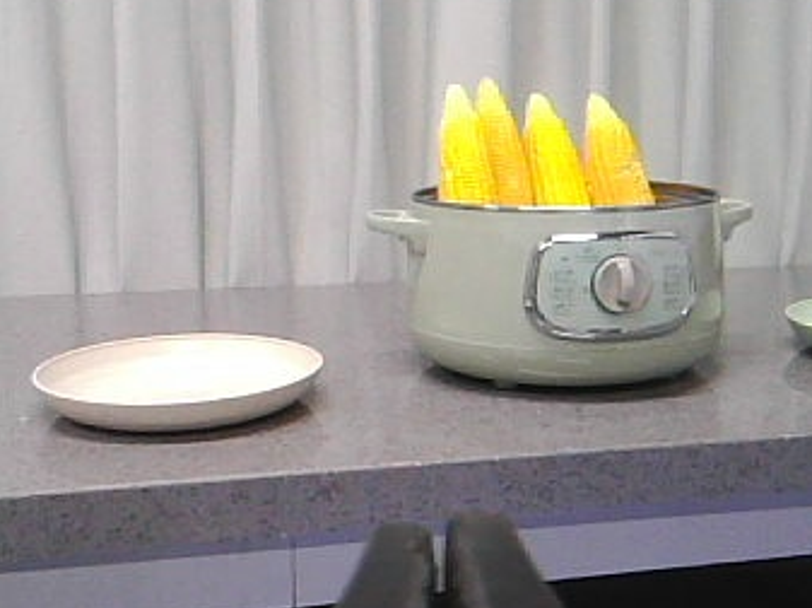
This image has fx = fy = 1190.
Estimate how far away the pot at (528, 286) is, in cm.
86.7
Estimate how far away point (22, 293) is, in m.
1.26
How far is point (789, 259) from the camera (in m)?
1.44
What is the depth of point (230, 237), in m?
1.30
